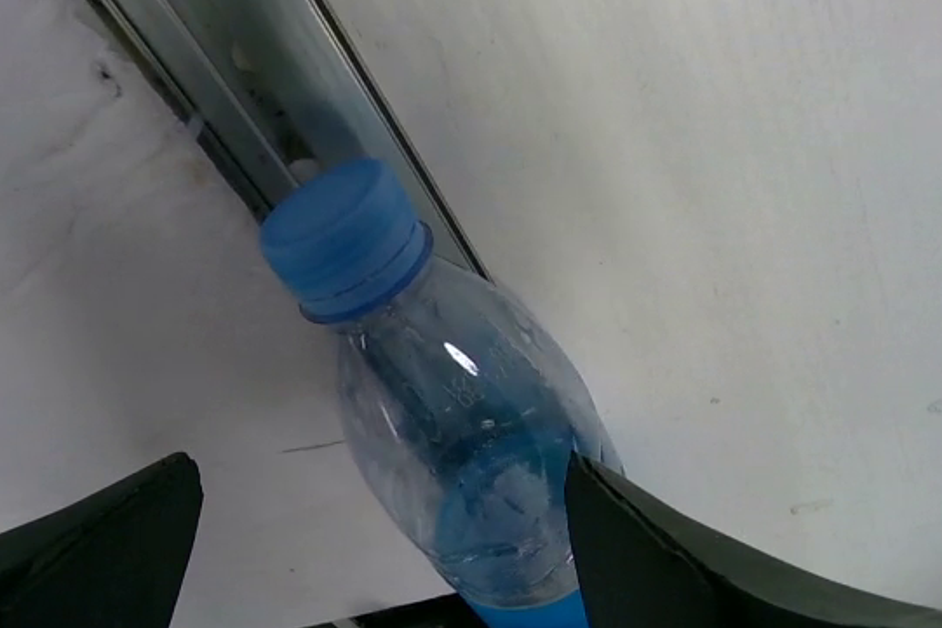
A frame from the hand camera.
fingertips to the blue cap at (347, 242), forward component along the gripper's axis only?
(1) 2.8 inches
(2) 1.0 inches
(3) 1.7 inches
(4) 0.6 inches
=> (2)
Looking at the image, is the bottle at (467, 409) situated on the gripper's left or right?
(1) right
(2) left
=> (1)
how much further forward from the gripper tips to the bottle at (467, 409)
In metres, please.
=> 0.012 metres
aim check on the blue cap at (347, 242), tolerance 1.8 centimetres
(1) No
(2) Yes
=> (1)
